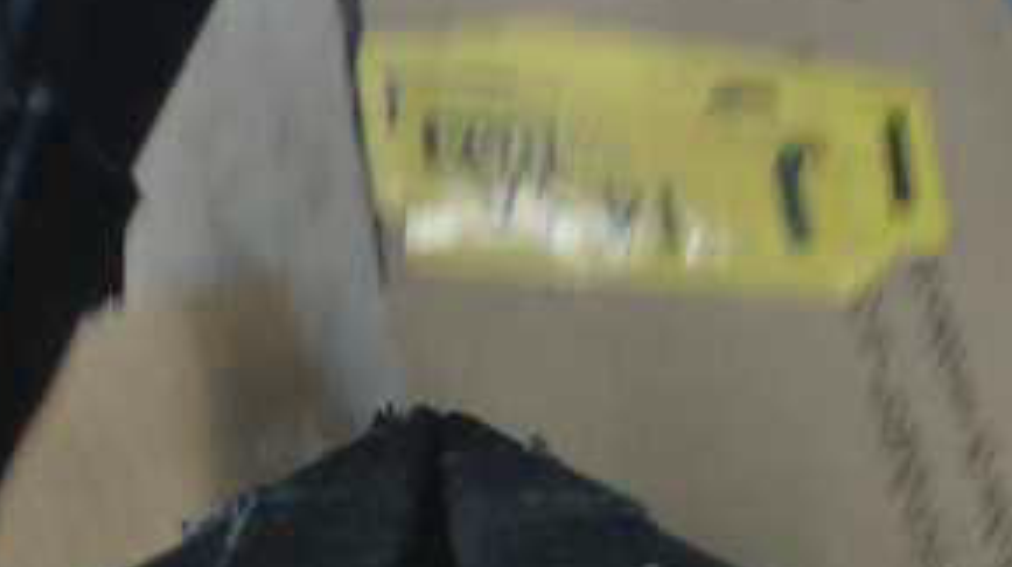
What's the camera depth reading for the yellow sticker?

23.1 centimetres

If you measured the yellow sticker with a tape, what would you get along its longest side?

6.0 centimetres

